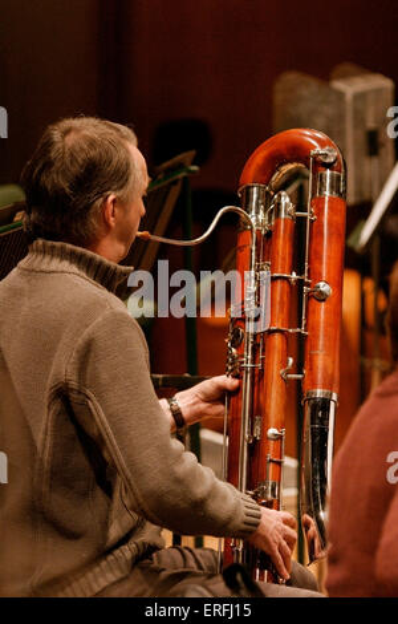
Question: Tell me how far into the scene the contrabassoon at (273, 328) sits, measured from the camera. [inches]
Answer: about 87.0in

